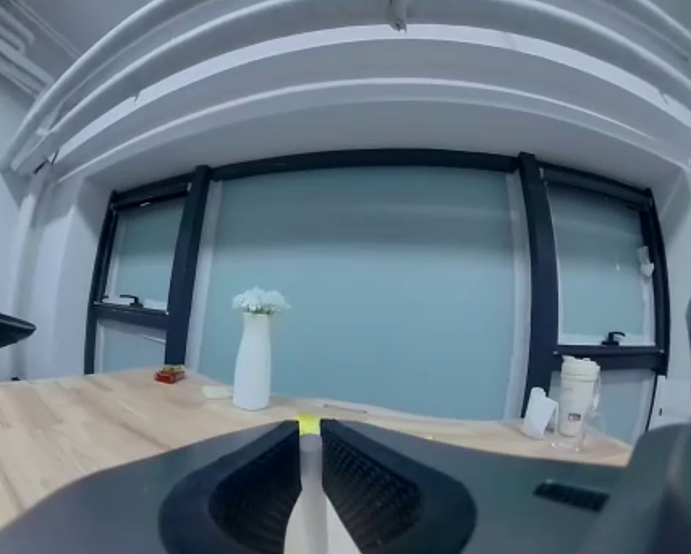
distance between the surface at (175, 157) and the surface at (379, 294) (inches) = 50.4
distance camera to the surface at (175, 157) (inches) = 42.2
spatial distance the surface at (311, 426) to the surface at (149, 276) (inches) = 56.6
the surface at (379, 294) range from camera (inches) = 40.0
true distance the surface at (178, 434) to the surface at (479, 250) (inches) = 46.1
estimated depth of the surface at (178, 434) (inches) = 12.4
